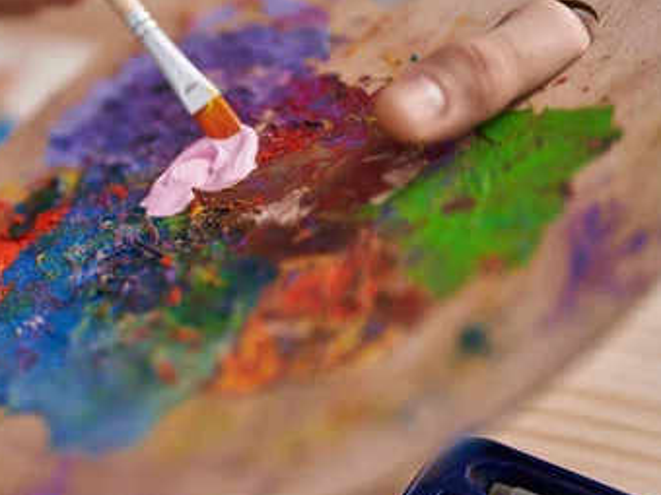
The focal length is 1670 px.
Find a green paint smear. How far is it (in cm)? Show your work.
Pixel: (492, 195)
Edges: (405, 261), (609, 107)
Span in the image = sqrt((609 - 405)^2 + (261 - 107)^2) = 256 px
Physical span ≈ 5.3 cm
Distance = focal length * physical span / span in the image = 1670 * 5.3 / 256 = 34.6 cm
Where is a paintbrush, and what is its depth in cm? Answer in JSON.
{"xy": [148, 30], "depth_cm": 42.4}
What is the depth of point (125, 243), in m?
0.387
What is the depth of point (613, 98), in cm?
35.4
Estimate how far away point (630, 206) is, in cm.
32.9
